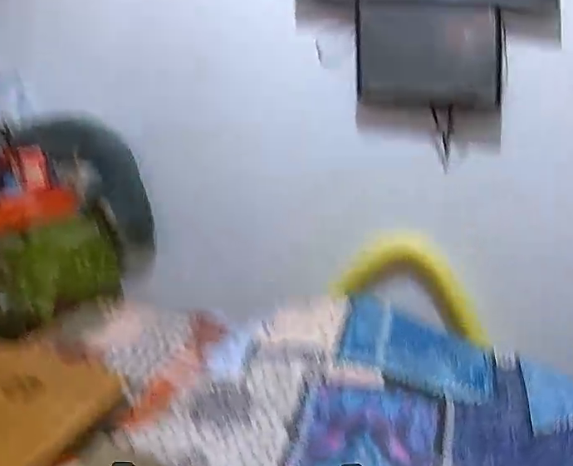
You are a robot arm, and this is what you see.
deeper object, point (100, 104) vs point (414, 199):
point (100, 104)
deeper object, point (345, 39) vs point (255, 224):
point (255, 224)
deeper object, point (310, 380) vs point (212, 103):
point (212, 103)
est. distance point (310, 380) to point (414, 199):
0.91 meters
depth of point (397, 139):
1.48 meters
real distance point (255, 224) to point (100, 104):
0.73 meters
